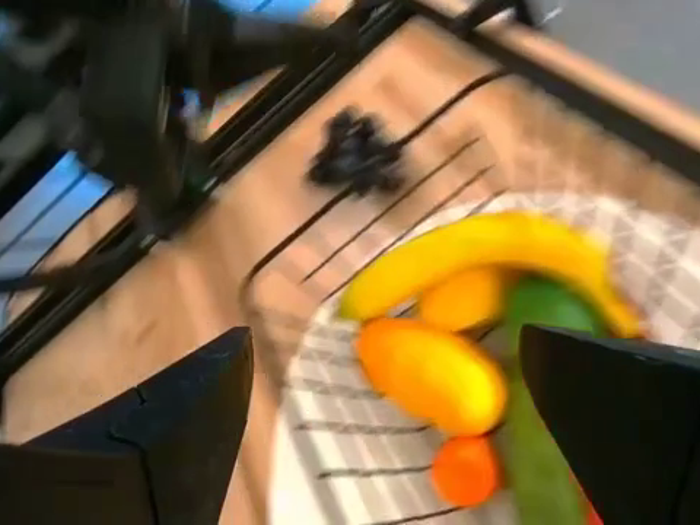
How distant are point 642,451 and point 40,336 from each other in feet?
2.410

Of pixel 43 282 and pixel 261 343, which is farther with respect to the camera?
pixel 43 282

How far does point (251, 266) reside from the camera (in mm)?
511

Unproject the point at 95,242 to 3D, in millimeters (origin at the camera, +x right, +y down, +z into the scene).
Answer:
(-354, -27, 651)

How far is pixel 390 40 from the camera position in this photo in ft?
1.868

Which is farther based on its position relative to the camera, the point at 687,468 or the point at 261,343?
the point at 261,343

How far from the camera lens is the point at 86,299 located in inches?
24.69

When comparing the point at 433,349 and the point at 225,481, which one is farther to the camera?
the point at 433,349

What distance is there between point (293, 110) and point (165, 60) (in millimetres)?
411

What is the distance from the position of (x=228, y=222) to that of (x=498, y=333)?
361 millimetres

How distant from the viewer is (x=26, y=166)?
0.863 metres

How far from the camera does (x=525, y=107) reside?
1.410 ft

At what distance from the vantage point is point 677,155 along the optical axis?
0.336 m

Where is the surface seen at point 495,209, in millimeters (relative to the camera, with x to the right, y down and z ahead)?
(120, -44, 394)

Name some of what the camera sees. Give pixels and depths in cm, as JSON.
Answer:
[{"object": "produce", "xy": [409, 394], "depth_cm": 30.2}, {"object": "orange fruit", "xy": [432, 372], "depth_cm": 29.9}]

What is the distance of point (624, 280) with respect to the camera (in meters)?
0.319

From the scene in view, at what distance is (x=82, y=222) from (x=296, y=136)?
1.352 feet

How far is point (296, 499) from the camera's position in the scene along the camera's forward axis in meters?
0.366
